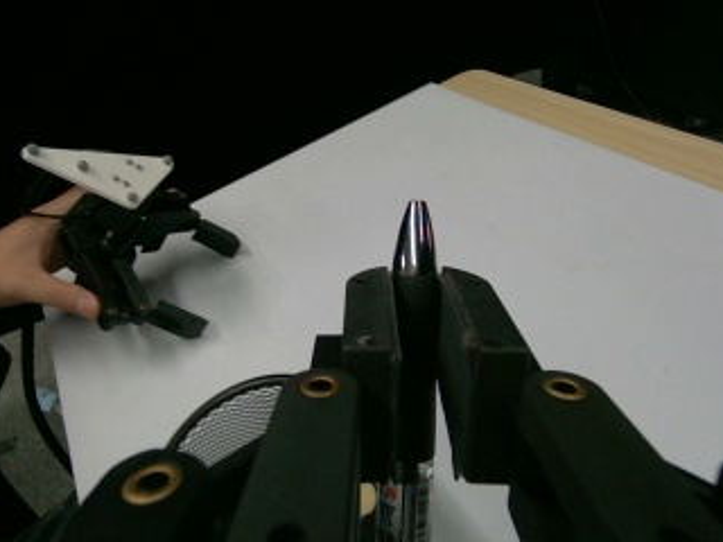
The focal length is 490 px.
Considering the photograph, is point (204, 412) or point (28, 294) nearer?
point (204, 412)

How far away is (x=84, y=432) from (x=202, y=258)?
7.01 inches

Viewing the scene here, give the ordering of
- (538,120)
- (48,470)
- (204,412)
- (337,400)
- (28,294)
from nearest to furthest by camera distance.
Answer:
(337,400)
(204,412)
(28,294)
(538,120)
(48,470)

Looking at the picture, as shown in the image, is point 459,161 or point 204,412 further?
point 459,161

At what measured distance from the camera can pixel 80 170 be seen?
1.052 feet

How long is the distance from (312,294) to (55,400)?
111.3 cm

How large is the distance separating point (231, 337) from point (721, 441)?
31.9cm

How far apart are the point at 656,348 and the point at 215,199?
1.410 feet

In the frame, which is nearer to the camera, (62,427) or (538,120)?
(538,120)

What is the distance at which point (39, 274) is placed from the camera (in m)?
0.348

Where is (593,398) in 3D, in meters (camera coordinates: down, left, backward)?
(0.018, -0.032, -0.068)

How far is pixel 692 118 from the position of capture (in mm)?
1498

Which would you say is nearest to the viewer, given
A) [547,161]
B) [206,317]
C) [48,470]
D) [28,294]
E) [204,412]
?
[204,412]

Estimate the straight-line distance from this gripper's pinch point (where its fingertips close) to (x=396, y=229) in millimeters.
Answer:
325

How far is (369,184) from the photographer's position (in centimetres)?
49.2

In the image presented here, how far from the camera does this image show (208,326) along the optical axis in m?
0.394

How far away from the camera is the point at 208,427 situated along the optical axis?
0.219m

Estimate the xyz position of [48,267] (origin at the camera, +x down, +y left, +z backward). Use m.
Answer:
(-0.003, 0.234, -0.365)

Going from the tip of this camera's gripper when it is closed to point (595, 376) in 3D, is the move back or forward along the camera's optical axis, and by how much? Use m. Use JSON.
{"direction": "forward", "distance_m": 0.182}

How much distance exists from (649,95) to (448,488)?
166.2 cm

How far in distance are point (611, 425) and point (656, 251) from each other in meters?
0.347

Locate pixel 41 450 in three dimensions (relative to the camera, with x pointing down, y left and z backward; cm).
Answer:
(41.5, 73.9, -112.7)

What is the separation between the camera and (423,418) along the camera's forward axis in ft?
0.337

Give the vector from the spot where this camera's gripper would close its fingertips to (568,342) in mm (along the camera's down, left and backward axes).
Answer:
(37, -124, -204)

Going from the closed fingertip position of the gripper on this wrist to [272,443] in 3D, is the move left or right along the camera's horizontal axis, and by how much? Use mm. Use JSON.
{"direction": "left", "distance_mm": 21}

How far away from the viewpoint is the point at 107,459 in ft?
1.058

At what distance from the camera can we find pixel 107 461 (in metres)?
0.322
